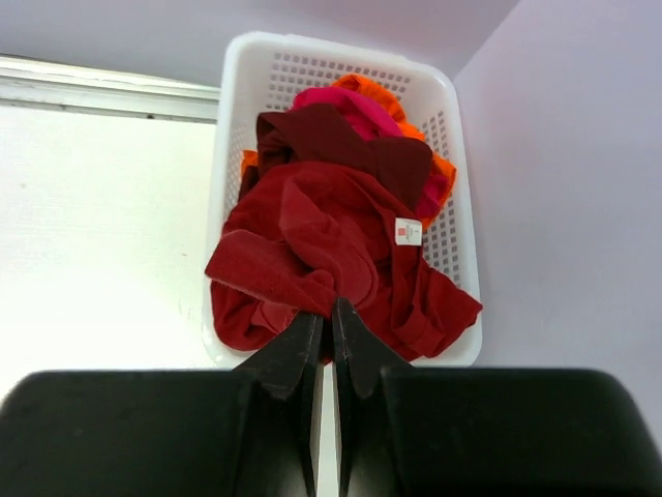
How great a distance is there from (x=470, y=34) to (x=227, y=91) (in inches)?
10.76

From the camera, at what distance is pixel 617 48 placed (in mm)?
309

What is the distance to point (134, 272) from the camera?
0.429 meters

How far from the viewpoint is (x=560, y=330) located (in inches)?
14.12

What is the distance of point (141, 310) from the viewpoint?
1.380ft

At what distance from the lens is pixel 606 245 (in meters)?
0.317

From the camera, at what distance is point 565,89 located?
354 millimetres

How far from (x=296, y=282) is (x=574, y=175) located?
1.045 ft

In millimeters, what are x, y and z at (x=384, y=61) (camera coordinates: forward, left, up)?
(465, -65, 212)

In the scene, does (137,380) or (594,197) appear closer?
(137,380)

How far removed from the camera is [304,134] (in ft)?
1.278

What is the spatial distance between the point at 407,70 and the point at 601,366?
361mm

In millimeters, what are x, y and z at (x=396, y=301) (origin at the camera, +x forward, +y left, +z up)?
(360, -61, -48)

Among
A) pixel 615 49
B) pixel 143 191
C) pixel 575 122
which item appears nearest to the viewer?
pixel 615 49

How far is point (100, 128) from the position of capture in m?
0.463

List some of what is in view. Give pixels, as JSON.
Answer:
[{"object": "white mesh basket", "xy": [310, 50]}, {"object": "dark red t-shirt", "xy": [321, 233]}]

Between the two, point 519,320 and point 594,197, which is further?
point 519,320

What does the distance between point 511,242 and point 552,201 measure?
6.4cm
